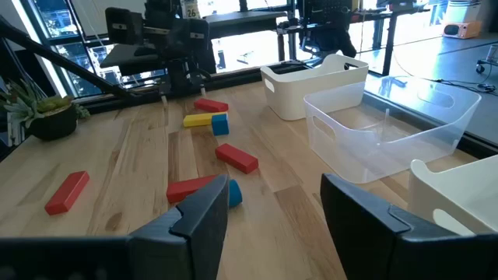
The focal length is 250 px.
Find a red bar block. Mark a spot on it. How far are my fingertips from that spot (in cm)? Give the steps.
Where the fingertips would meet: at (276, 183), depth ≈ 10.9 cm
Red bar block: at (63, 199), depth ≈ 33.7 cm
Ahead = object depth - fingertip depth = 33.7 - 10.9 = 22.8 cm
Right of the fingertips ≈ -26.6 cm
Down from the fingertips ≈ 6.1 cm
Distance = sqrt(ahead^2 + right^2 + down^2) = sqrt(22.8^2 + (-26.6)^2 + 6.1^2) = 35.6 cm
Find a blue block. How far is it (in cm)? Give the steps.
Pixel: (220, 119)
Edges: (218, 115), (221, 134)
Span in the image = sqrt((221 - 218)^2 + (134 - 115)^2) = 19 px
Actual span ≈ 3.7 cm
Distance from the camera = focal length * actual span / span in the image = 250 * 3.7 / 19 = 48.7 cm
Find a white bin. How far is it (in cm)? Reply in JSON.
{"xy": [363, 140], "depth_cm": 28.4}
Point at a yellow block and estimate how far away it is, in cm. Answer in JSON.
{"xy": [194, 120], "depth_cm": 51.7}
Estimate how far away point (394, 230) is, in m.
0.060
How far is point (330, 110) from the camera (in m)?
0.508
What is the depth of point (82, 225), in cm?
31.0
